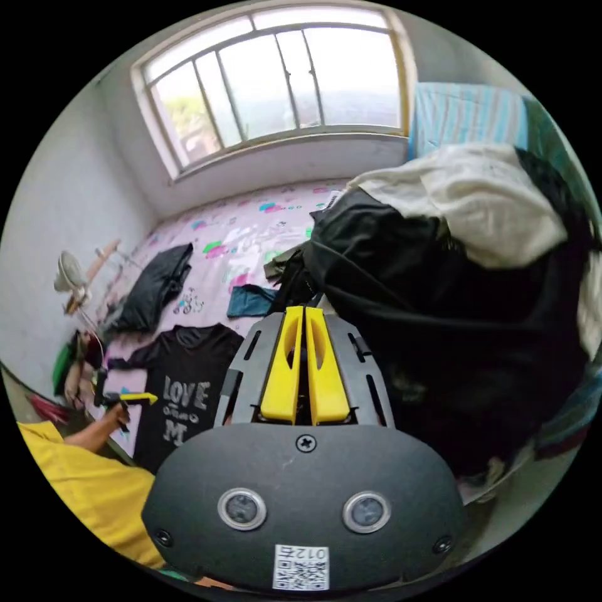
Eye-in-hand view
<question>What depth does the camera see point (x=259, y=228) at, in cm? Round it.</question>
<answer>113 centimeters</answer>
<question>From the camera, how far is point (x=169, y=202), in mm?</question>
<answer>1642 millimeters</answer>
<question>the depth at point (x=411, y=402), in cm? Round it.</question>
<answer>35 centimeters</answer>
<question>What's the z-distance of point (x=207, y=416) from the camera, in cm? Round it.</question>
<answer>50 centimeters</answer>
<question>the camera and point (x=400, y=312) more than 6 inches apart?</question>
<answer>yes</answer>
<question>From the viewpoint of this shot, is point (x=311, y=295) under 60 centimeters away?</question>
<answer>yes</answer>
